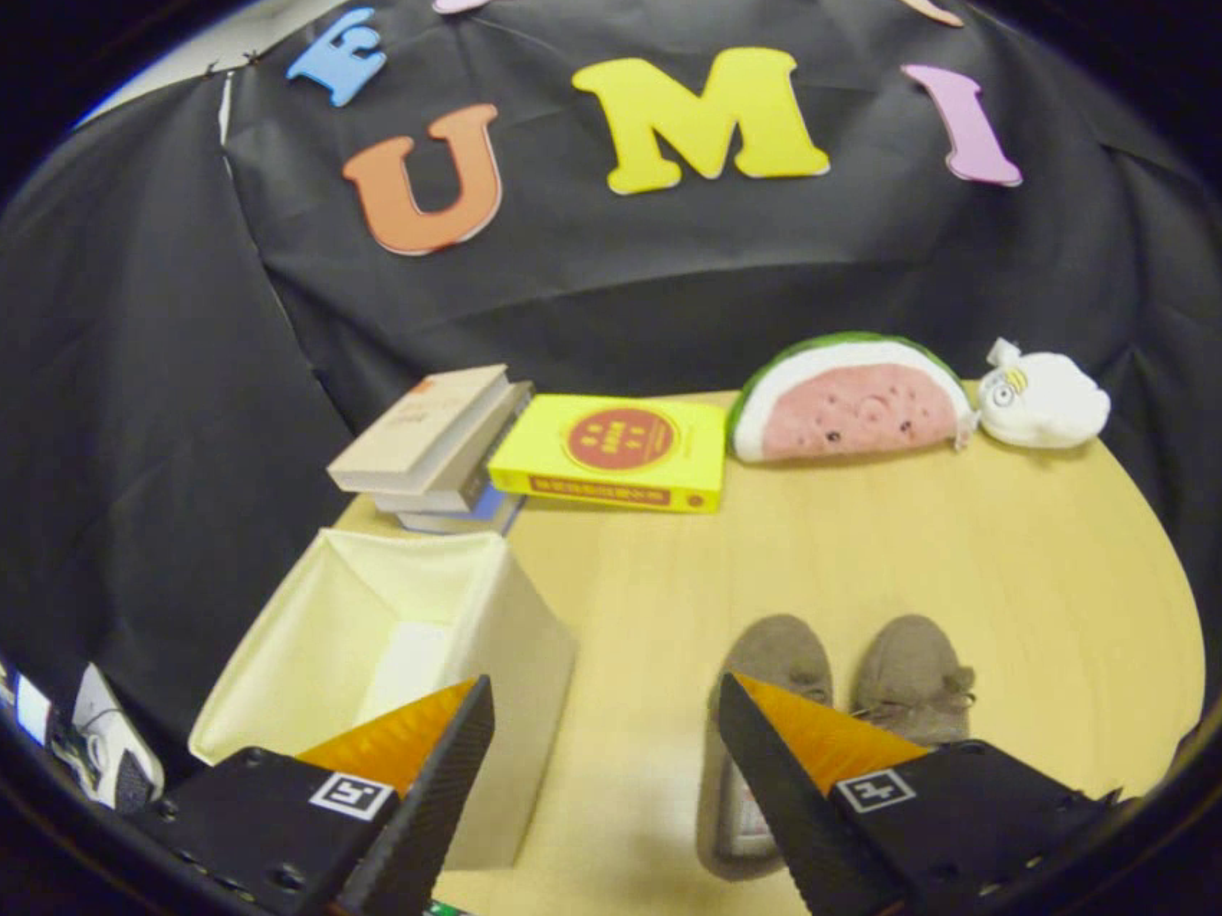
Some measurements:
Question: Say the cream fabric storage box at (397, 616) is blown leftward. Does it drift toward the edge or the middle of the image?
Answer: The edge.

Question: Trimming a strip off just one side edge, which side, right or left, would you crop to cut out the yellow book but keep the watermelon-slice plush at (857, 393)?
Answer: Left.

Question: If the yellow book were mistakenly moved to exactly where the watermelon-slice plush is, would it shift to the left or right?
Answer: Right.

